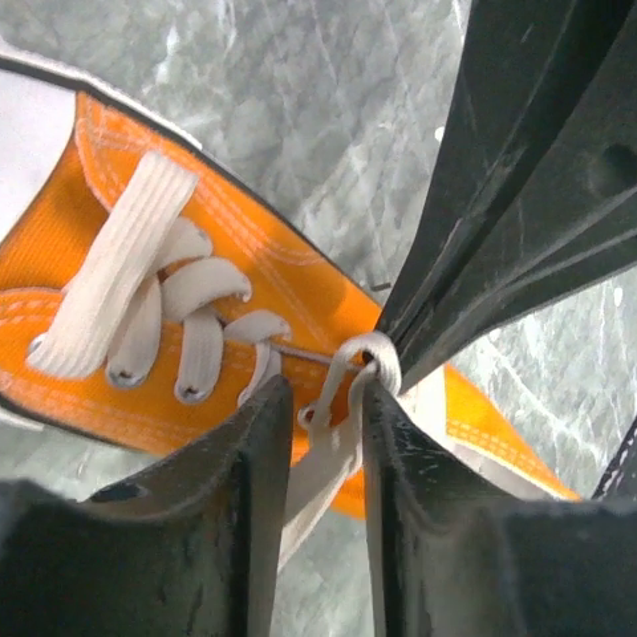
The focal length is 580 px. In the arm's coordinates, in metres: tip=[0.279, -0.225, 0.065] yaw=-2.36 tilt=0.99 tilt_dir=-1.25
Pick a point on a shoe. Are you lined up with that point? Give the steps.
Shoe: at (36, 255)
Going straight down, the gripper lands at: (326, 389)
Gap right in the image ≈ -0.066 m
Gap up in the image ≈ 0.032 m
Image right, in the arm's axes = (cos(yaw), sin(yaw)) = (cos(-2.36), sin(-2.36)) = (-0.710, -0.704)
Image up, in the arm's axes = (-sin(yaw), cos(yaw)) = (0.704, -0.710)
Move = gap right × image right + gap up × image up = -0.066 × (-0.710, -0.704) + 0.032 × (0.704, -0.710) = (0.069, 0.024) m
New position = tip + move = (0.279, -0.225) + (0.069, 0.024) = (0.348, -0.201) m
Length of the move = √(0.069² + 0.024²) = 0.073 m
Lined up (within 0.02 m)? 0.073 ≥ 0.02, so no
